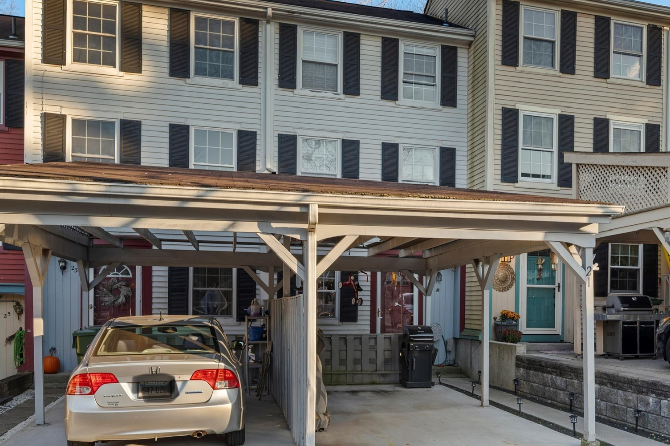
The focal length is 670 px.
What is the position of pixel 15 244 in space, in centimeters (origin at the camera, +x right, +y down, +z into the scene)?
(-402, 28, 871)

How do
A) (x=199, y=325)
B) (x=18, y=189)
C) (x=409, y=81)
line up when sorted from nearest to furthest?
(x=18, y=189), (x=199, y=325), (x=409, y=81)

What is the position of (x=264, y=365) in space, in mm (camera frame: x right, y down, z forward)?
(-1226, 2513, 11762)

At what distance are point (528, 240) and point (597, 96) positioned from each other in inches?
386

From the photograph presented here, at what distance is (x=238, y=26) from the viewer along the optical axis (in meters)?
15.3

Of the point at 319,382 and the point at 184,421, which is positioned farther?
the point at 319,382

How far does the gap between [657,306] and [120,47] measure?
13296 mm

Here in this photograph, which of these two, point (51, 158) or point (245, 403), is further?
point (51, 158)

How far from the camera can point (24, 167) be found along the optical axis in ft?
25.7

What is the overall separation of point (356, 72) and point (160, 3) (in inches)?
179

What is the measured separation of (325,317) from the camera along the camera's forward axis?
52.4 feet

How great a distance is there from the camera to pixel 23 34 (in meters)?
16.5

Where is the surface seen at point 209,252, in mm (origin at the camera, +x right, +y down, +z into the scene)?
(-2227, 525, 12033)

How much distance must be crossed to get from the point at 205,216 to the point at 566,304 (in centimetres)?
1127

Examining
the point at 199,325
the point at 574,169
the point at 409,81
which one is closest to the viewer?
the point at 199,325

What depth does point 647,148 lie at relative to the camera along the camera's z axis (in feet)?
54.0

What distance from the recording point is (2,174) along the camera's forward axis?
6636 mm

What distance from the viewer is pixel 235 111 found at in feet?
49.9

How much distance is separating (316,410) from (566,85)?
11204 mm

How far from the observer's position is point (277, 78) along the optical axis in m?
15.4

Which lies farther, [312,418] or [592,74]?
[592,74]

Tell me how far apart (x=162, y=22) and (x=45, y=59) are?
2.53 meters

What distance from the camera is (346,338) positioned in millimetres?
14074
